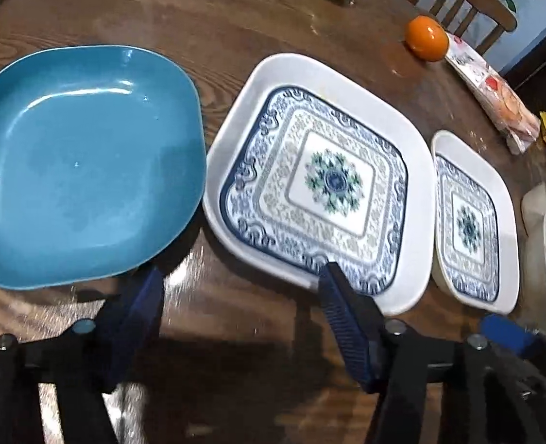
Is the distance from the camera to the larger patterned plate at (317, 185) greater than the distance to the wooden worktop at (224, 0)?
no

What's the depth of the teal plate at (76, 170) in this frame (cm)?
about 12.5 cm

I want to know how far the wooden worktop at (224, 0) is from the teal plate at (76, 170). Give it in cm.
about 20.2 cm

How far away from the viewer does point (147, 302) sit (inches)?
about 3.7 in

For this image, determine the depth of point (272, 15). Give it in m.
about 0.226 m

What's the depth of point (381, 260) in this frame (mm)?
about 178 mm

